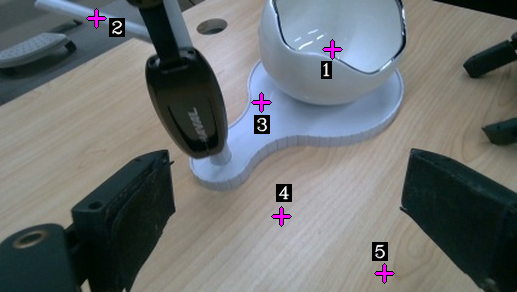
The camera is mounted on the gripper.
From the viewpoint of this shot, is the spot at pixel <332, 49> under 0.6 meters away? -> yes
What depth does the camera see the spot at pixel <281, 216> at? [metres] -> 0.218 meters
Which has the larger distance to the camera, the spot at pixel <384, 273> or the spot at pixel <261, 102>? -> the spot at pixel <261, 102>
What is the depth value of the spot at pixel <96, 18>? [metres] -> 0.135 meters
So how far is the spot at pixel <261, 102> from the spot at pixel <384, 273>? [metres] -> 0.189 meters
